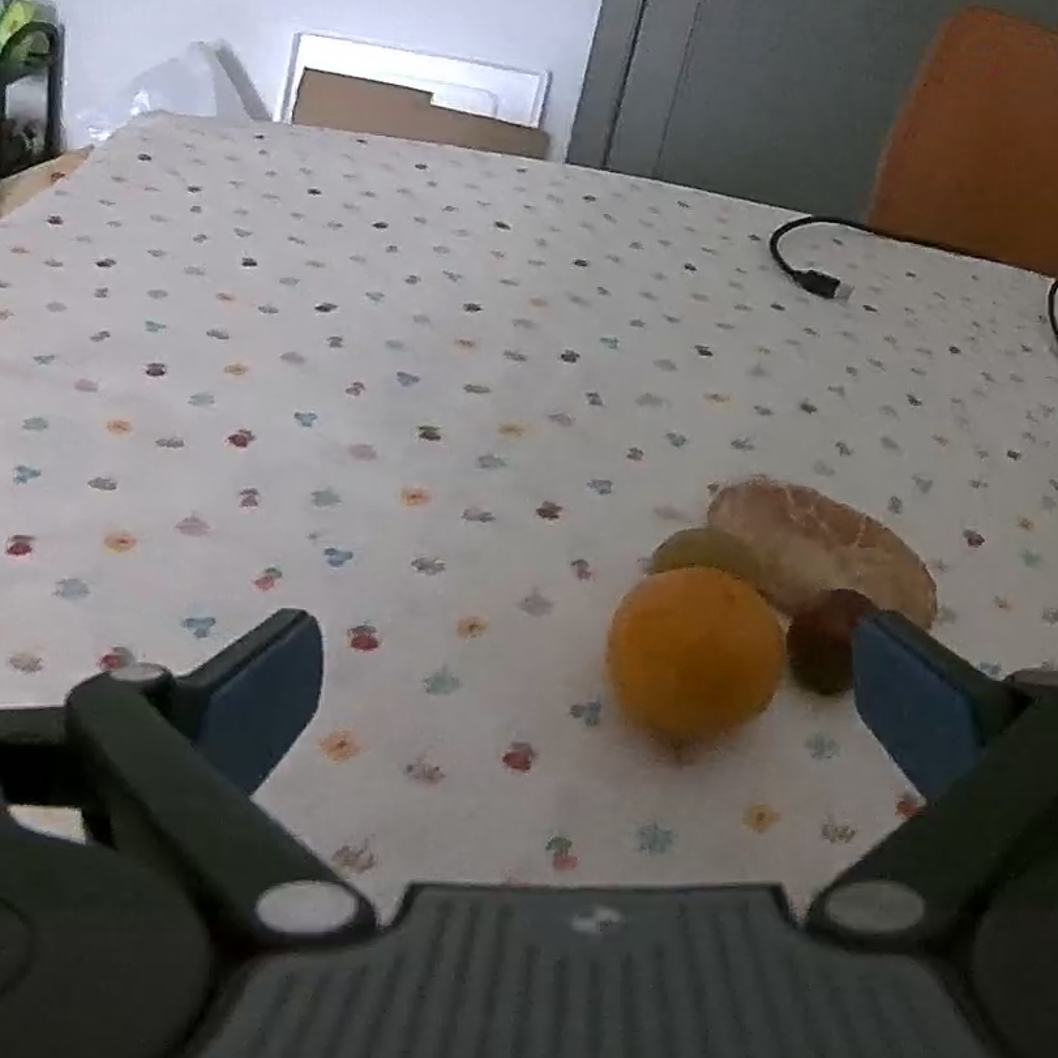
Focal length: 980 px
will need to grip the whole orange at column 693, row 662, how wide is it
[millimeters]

Approximately 38 mm.

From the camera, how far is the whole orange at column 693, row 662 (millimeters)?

Approximately 190 mm.

